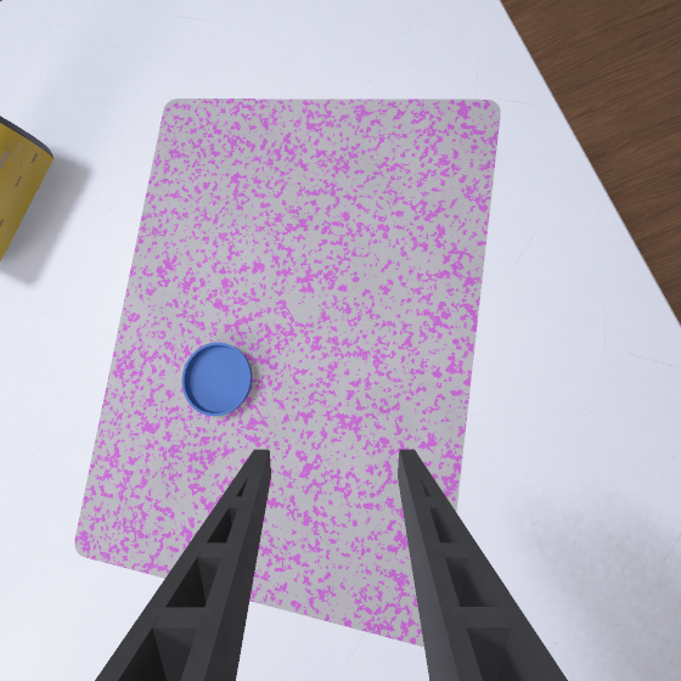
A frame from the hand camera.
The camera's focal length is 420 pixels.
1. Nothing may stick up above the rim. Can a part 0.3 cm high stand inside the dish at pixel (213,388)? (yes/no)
yes
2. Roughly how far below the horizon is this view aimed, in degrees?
77 deg
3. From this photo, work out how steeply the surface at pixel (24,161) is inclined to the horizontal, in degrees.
90 deg
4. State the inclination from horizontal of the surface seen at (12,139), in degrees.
70 deg
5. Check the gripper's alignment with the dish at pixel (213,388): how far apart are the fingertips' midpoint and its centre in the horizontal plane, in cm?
12.3 cm
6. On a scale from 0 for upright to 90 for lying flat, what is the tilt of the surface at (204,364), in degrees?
89 deg
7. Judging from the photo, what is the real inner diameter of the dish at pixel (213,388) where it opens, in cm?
4.9 cm
